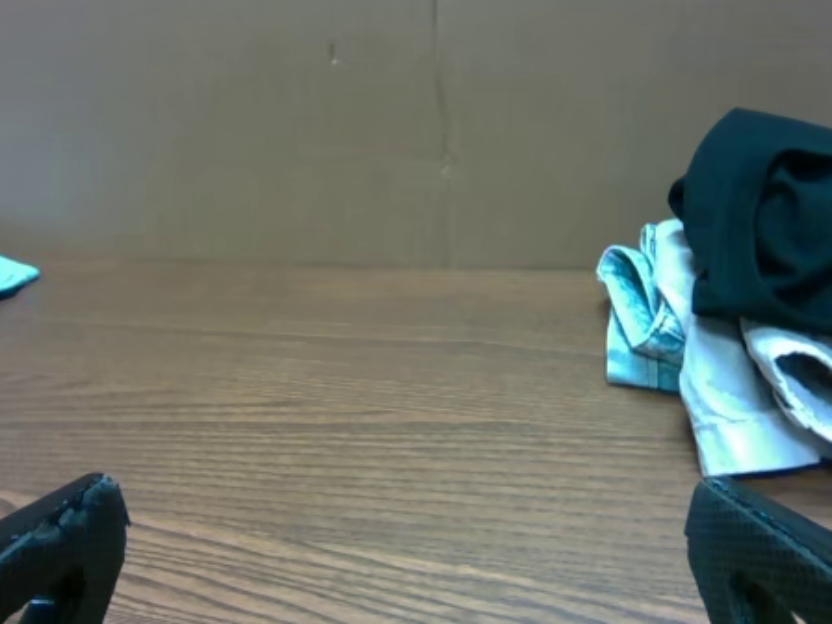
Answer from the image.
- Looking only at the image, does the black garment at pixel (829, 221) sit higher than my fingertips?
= yes
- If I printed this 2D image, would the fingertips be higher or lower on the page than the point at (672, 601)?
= higher
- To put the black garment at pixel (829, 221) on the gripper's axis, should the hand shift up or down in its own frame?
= down
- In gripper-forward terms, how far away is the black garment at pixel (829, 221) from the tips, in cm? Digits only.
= 24.4
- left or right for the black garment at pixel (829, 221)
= right
